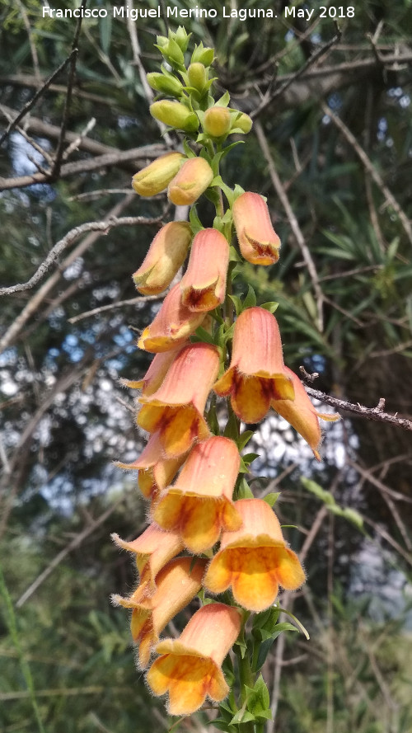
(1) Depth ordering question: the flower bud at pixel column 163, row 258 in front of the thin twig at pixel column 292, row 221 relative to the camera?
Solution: Yes
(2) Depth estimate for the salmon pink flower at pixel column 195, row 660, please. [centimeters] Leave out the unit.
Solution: 23.2
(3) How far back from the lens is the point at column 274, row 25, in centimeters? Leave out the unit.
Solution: 45.0
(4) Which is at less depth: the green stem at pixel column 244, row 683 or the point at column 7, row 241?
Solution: green stem at pixel column 244, row 683
